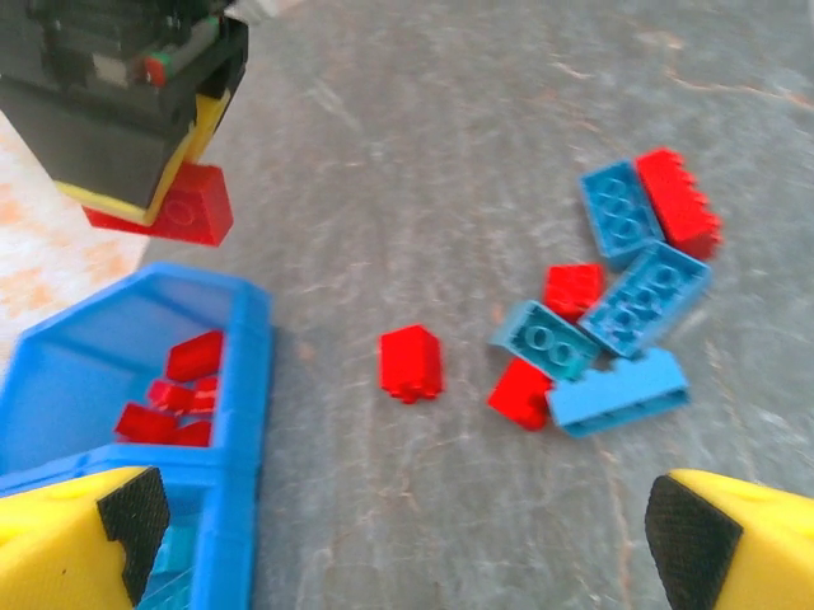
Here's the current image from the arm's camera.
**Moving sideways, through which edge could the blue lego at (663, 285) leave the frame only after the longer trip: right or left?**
Left.

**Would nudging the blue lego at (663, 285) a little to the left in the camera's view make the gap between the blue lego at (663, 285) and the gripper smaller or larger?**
Smaller.

